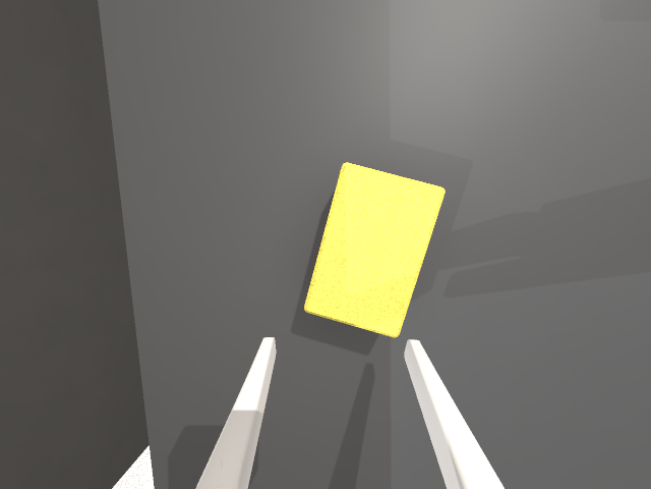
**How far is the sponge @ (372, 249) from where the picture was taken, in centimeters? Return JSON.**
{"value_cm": 13.1}

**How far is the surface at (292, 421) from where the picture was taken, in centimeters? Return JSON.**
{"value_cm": 18.0}

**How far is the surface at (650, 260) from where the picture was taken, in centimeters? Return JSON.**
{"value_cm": 15.1}

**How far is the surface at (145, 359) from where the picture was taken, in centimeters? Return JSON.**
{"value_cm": 18.4}

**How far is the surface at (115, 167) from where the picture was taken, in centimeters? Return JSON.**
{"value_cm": 53.8}

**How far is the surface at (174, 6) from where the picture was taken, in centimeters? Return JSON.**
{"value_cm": 15.6}

